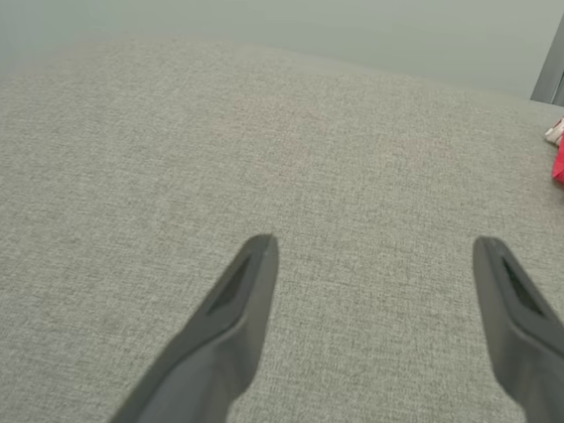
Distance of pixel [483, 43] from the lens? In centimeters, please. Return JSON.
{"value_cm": 66.8}

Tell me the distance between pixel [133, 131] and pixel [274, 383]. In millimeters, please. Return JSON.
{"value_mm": 191}

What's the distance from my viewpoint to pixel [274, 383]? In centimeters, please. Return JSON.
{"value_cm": 18.3}

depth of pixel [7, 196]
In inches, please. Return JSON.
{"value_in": 10.3}

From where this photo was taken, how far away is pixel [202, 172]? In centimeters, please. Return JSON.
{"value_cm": 27.8}

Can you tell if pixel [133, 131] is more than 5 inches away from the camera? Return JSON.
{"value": true}

